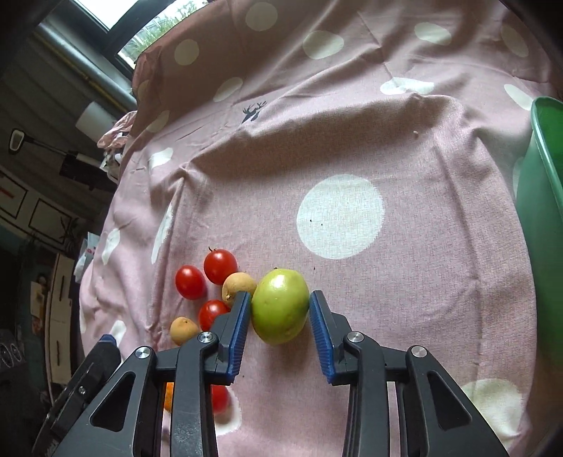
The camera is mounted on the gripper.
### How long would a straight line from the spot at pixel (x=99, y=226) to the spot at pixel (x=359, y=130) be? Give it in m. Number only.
2.011

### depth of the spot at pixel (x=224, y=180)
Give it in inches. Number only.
8.4

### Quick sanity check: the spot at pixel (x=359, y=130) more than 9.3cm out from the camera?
yes

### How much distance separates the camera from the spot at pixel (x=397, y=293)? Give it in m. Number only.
0.115

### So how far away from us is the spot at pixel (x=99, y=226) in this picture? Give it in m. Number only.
1.362

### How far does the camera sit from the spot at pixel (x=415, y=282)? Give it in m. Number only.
0.111

